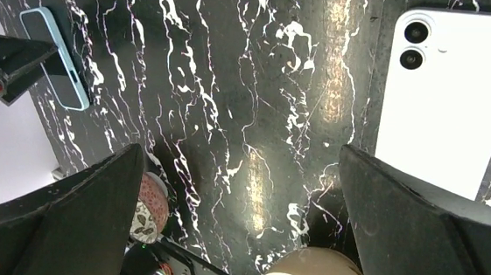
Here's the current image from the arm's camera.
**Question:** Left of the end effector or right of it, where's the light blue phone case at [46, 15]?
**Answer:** left

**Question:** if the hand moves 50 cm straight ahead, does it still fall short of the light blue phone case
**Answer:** no

